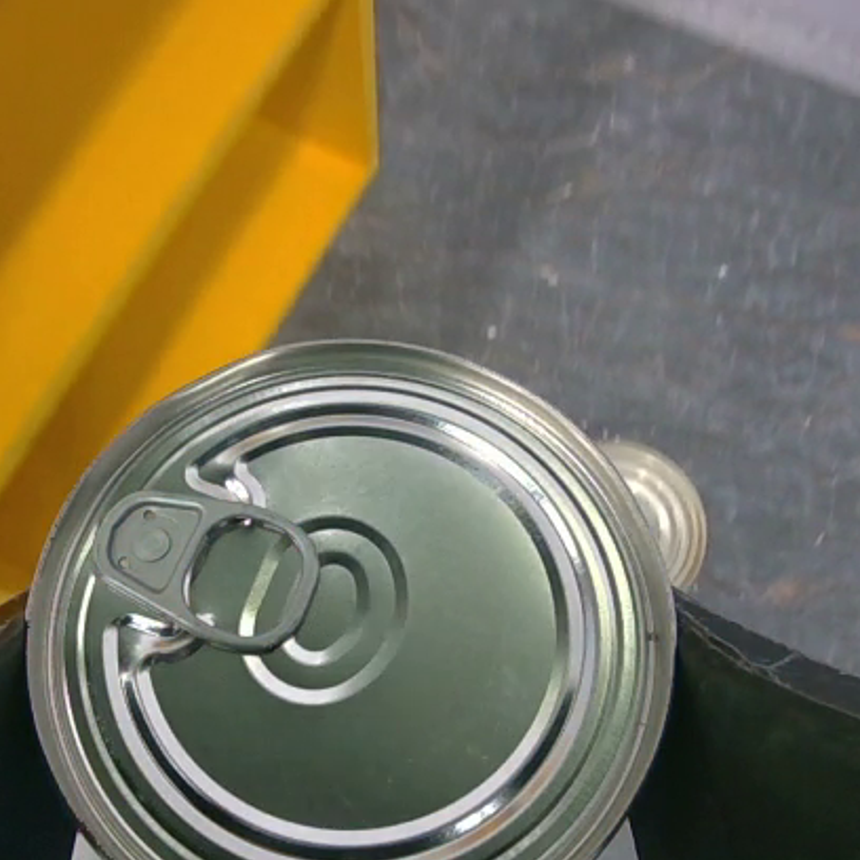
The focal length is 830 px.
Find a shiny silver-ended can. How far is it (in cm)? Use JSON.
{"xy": [355, 627], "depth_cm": 11.0}
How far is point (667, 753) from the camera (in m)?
0.11
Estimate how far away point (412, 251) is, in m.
0.53
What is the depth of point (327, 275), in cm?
52.6
